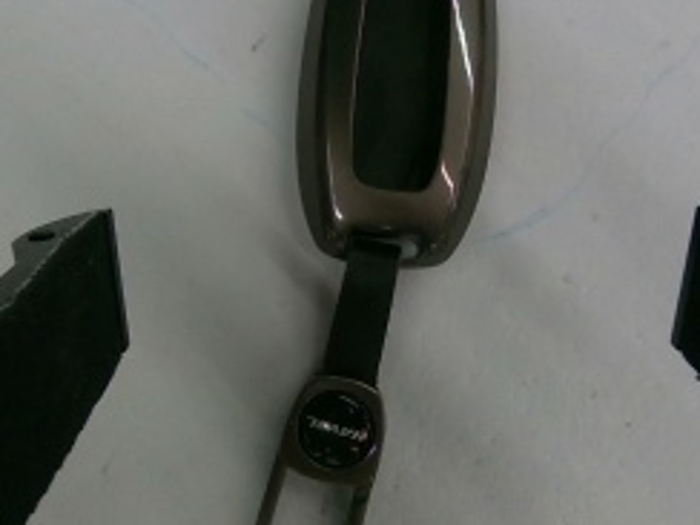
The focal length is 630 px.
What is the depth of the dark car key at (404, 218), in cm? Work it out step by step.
Actual span ≈ 3.3 cm
Endpoints: (304, 208), (467, 225)
Span in pixels = √((467 - 304)² + (225 - 208)²) = 164 px
Distance = focal length × actual span / span in pixels = 630 × 3.3 / 164 = 12.7 cm
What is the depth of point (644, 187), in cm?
14.0
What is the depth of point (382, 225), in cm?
12.2
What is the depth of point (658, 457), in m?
0.132
